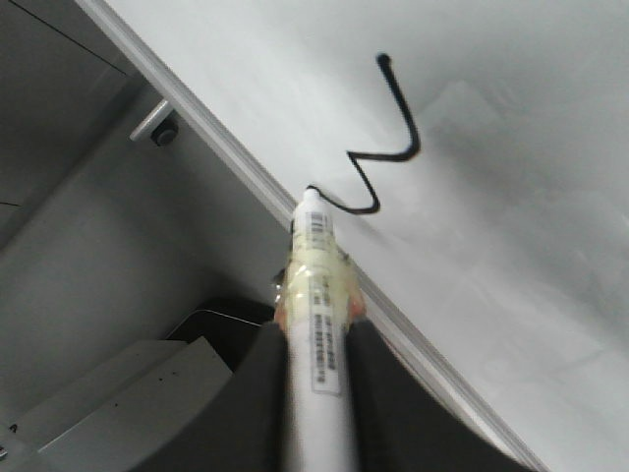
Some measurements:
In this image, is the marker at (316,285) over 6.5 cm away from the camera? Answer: Yep
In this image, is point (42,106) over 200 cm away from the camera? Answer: Nope
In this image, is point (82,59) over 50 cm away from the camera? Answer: Yep
